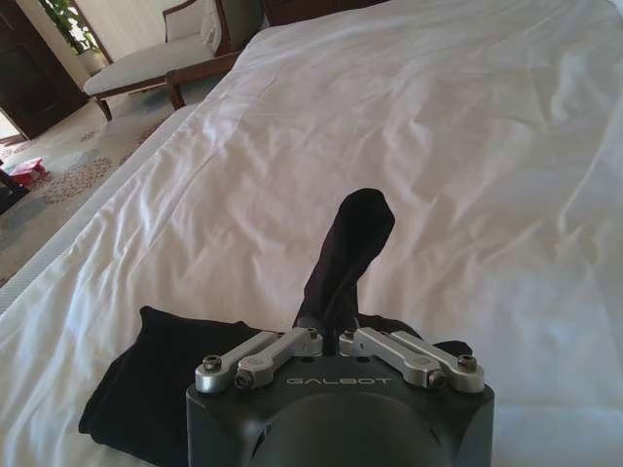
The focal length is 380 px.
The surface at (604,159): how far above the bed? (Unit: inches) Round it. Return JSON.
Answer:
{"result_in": 0}
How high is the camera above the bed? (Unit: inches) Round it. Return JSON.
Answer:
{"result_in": 14}
